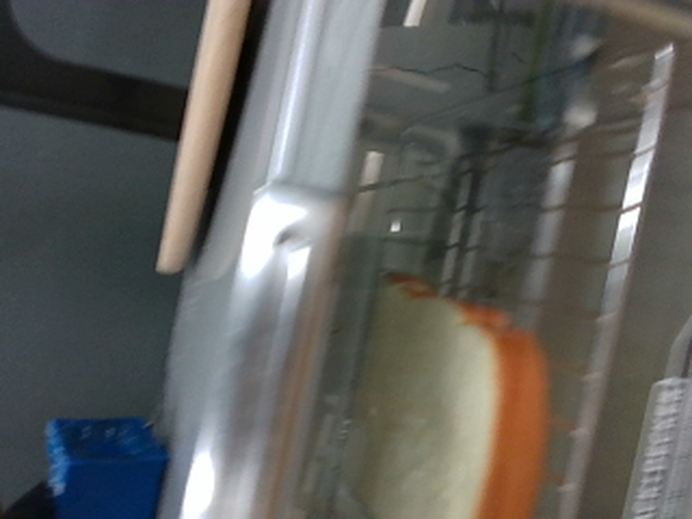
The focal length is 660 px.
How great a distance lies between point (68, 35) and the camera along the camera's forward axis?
0.450 metres

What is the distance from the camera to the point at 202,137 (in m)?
0.254

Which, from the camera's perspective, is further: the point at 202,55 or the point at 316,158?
the point at 202,55

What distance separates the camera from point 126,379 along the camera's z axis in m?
0.502

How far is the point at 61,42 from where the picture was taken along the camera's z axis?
44.9 centimetres

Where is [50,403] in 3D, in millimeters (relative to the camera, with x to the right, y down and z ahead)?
(-227, 107, 493)

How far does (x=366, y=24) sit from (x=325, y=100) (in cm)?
2.6

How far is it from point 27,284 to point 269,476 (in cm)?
39.3

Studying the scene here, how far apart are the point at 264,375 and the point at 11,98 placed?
11.13 inches

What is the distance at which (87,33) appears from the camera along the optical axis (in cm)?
45.2

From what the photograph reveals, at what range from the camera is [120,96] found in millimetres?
365

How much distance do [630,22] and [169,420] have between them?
229 millimetres

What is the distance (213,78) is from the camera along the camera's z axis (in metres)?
0.245

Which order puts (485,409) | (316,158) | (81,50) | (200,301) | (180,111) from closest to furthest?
(316,158) < (485,409) < (200,301) < (180,111) < (81,50)

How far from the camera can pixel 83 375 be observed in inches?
19.49

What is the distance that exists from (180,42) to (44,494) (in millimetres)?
323

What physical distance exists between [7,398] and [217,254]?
33.6 cm

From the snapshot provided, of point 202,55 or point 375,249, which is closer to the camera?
point 202,55

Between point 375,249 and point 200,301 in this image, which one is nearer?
point 200,301

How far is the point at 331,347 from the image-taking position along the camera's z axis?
0.422m

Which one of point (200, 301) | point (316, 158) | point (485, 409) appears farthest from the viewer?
point (200, 301)

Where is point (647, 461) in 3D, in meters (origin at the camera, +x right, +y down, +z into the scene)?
(0.107, 0.075, 0.245)

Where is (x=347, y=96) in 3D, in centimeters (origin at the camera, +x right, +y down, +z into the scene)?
(-0.3, -4.9, 19.9)
